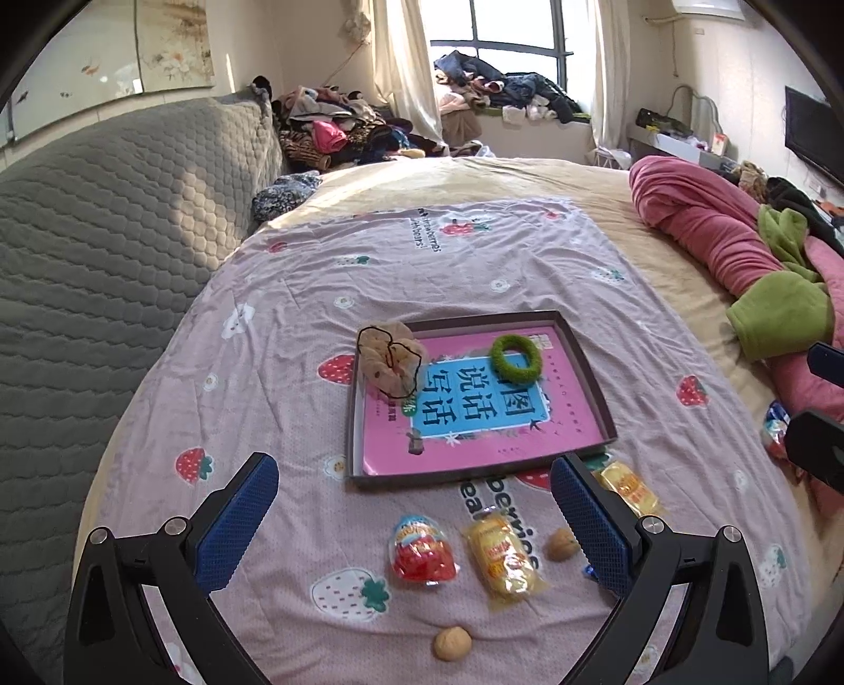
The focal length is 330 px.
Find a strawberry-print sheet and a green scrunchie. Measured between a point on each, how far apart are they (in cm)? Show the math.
Strawberry-print sheet: at (253, 372), depth: about 46.6 cm
Green scrunchie: at (508, 372), depth: about 40.8 cm
Difference in the image plane: about 37.4 cm
Depth difference = 46.6 - 40.8 = 5.8 cm
Total distance = sqrt(difference in the image plane^2 + depth difference^2) = sqrt(37.4^2 + 5.8^2) = 37.8 cm
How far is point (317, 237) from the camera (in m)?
0.755
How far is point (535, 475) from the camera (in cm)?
32.8
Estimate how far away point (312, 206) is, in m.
1.014
